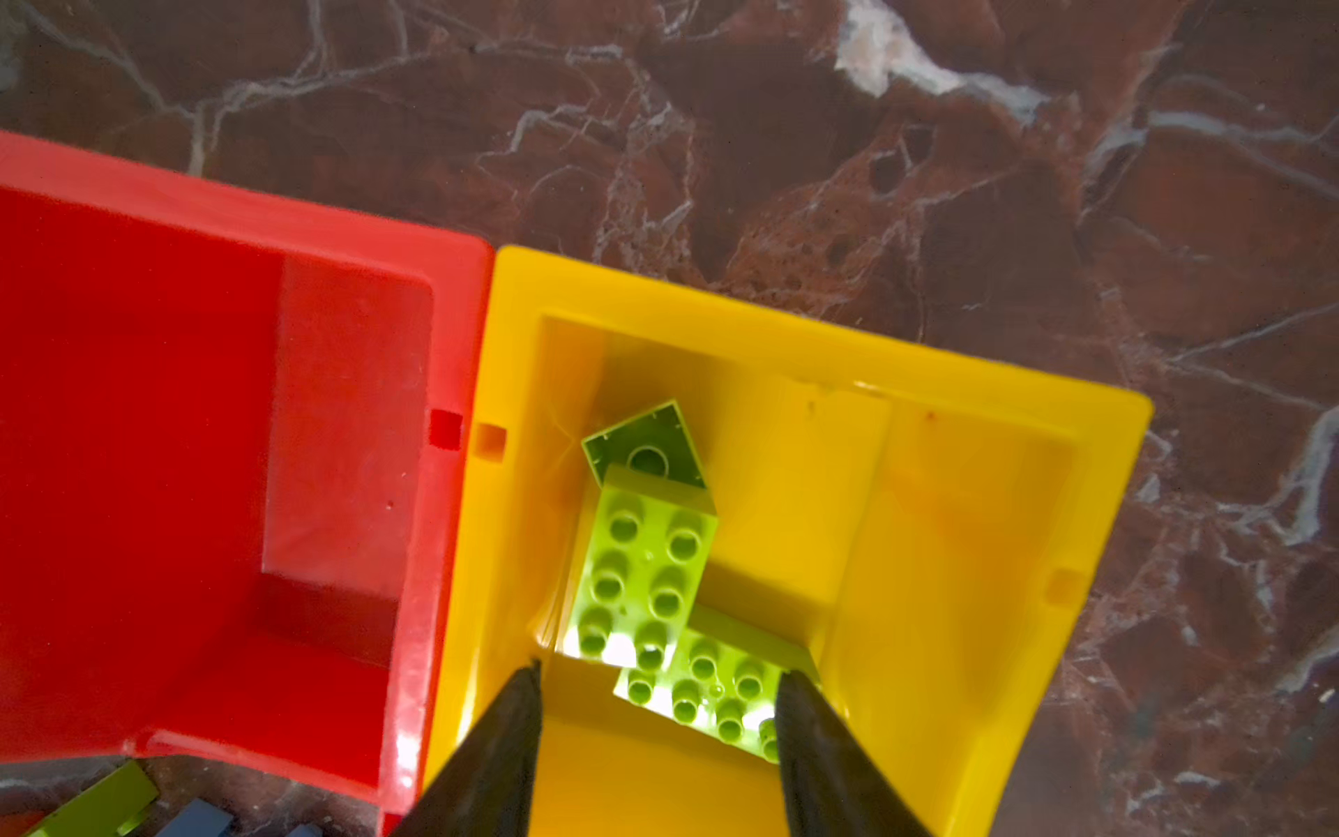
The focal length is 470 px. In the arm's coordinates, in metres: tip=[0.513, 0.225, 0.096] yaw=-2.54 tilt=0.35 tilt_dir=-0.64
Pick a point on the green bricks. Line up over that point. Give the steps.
Green bricks: at (646, 566)
Going straight down, the gripper lands at: (663, 595)
Gap right in the image ≈ -0.005 m
Gap up in the image ≈ 0.007 m
Image right, in the arm's axes = (cos(yaw), sin(yaw)) = (cos(-2.54), sin(-2.54)) = (-0.824, -0.566)
Image up, in the arm's axes = (-sin(yaw), cos(yaw)) = (0.566, -0.824)
Move = gap right × image right + gap up × image up = -0.005 × (-0.824, -0.566) + 0.007 × (0.566, -0.824) = (0.008, -0.003) m
Target = tip + move = (0.513, 0.225) + (0.008, -0.003) = (0.521, 0.222) m
Distance to move = √(0.008² + (-0.003)²) = 0.009 m
Lined up before moving (within 0.02 m)? 0.009 < 0.02, so yes
